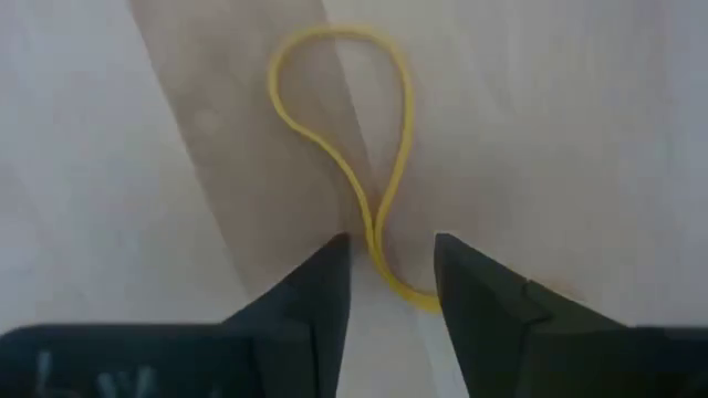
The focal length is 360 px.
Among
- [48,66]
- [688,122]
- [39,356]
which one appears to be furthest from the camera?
[688,122]

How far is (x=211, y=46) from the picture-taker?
93 millimetres

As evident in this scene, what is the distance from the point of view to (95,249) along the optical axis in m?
0.101

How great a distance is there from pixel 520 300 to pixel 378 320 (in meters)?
0.055

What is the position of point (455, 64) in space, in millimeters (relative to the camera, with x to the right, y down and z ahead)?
(29, -38, 100)

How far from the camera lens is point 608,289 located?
0.393ft

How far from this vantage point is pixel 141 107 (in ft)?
0.310

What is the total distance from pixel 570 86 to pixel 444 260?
0.064 m

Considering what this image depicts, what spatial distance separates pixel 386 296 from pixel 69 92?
0.342 feet

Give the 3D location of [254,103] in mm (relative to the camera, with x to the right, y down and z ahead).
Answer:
(-26, -26, 97)

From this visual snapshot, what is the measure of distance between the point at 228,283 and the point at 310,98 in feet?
0.193

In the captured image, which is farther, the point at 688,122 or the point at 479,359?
the point at 688,122

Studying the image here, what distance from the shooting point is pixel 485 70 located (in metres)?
0.101

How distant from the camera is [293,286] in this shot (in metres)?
0.071

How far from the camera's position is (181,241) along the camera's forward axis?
10.3 cm

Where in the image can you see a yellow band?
(344, 133)

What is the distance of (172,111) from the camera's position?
3.76 inches

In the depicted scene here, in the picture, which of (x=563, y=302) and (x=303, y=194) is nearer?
(x=563, y=302)
